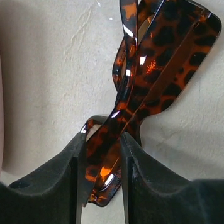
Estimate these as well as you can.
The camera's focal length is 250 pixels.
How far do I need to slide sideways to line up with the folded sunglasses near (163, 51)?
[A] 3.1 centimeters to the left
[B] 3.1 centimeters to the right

B

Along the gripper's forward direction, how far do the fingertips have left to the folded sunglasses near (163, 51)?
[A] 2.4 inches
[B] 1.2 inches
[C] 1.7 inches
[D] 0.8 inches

D

